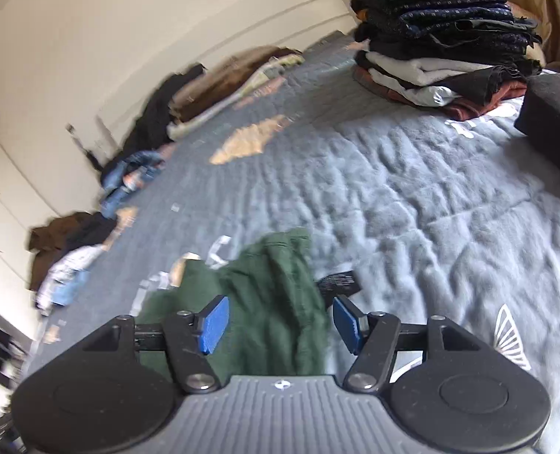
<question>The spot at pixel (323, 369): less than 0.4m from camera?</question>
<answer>yes</answer>
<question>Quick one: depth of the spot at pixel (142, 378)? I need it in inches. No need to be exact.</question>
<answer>2</answer>
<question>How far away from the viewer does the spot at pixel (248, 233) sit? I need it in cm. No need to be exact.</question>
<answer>39</answer>
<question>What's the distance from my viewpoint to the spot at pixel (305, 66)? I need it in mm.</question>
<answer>1062</answer>
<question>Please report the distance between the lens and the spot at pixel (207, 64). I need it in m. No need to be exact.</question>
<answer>1.40</answer>
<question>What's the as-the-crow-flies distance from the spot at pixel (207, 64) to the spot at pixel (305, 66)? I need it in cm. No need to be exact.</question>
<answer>70</answer>
